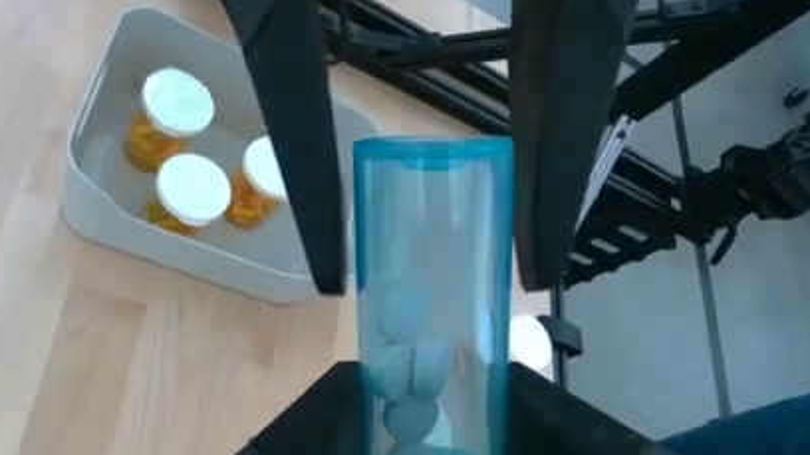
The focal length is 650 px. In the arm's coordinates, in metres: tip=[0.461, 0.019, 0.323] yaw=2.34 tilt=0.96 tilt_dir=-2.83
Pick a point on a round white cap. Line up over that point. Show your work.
Round white cap: at (195, 193)
Going straight down, the gripper lands at: (433, 394)
Error right in the image ~ 0.013 m (measured in the arm's xy plane; from this camera angle, the point appears left of the landing spot)
Error up in the image ~ 0.193 m
Image right, in the arm's axes = (cos(yaw), sin(yaw)) = (cos(2.34), sin(2.34)) = (-0.696, 0.718)
Image up, in the arm's axes = (-sin(yaw), cos(yaw)) = (-0.718, -0.696)
Move = error right * image right + error up * image up = 0.013 * (-0.696, 0.718) + 0.193 * (-0.718, -0.696) = (-0.148, -0.125) m
Goal = tip + move = (0.461, 0.019) + (-0.148, -0.125) = (0.313, -0.106) m
Distance to move = sqrt((-0.148)**2 + (-0.125)**2) = 0.194 m
Already lined up (within 0.02 m)? 0.194 >= 0.02, so no
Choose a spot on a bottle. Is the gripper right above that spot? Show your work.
Bottle: at (173, 118)
Going straight down, the gripper lands at: (433, 394)
Error right in the image ~ -0.007 m
Error up in the image ~ 0.240 m
Image right, in the arm's axes = (cos(yaw), sin(yaw)) = (cos(2.34), sin(2.34)) = (-0.696, 0.718)
Image up, in the arm's axes = (-sin(yaw), cos(yaw)) = (-0.718, -0.696)
Move = error right * image right + error up * image up = -0.007 * (-0.696, 0.718) + 0.240 * (-0.718, -0.696) = (-0.167, -0.172) m
Goal = tip + move = (0.461, 0.019) + (-0.167, -0.172) = (0.294, -0.153) m
Distance to move = sqrt((-0.167)**2 + (-0.172)**2) = 0.240 m
Lined up (within 0.02 m)? 0.240 >= 0.02, so no
